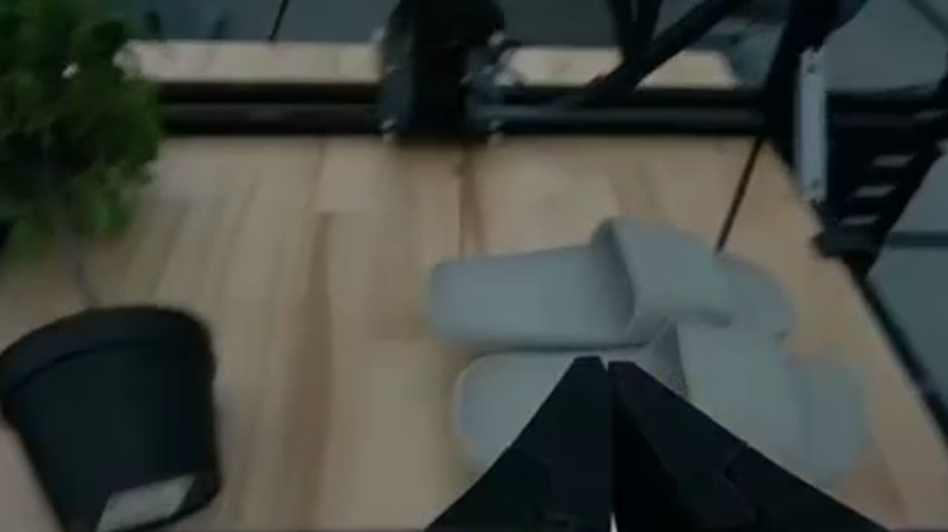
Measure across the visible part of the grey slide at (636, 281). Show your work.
Actual size ~ 24.2 cm
Opposite edges: (430, 295), (765, 273)
Apparent size = sqrt((765 - 430)**2 + (295 - 273)**2) = 336 px
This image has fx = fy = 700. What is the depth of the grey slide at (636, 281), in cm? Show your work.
Distance from the camera = focal length * actual size / apparent size = 700 * 24.2 / 336 = 50.4 cm
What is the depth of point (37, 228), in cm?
53.7
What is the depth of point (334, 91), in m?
0.742
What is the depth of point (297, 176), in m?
0.662
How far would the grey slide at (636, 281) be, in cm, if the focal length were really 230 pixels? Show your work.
Distance from the camera = focal length * actual size / apparent size = 230 * 24.2 / 336 = 16.6 cm
